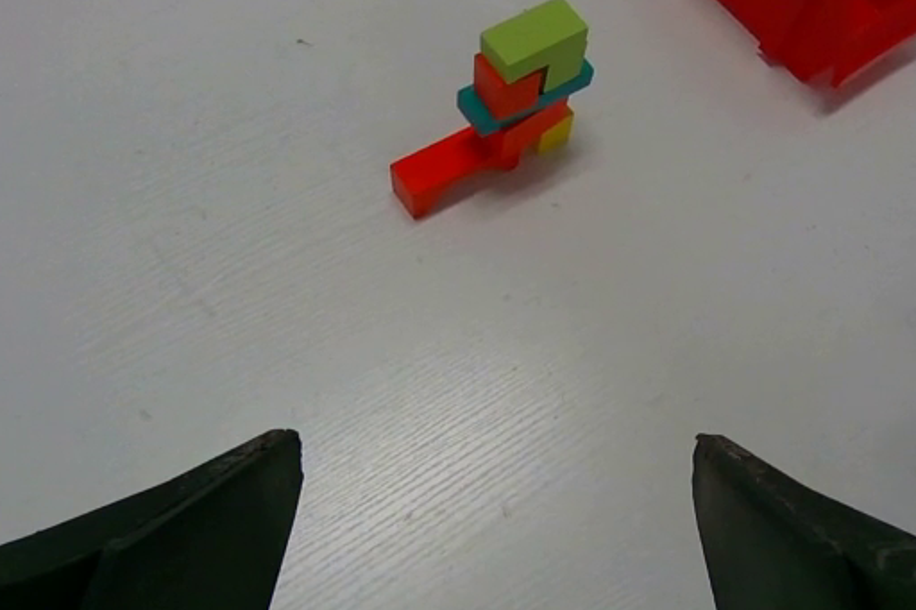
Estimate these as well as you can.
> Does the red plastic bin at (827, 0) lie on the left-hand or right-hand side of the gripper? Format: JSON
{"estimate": "right"}
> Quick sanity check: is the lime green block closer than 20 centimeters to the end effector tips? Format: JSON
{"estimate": false}
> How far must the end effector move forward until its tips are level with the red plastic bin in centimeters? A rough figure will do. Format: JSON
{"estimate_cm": 37}
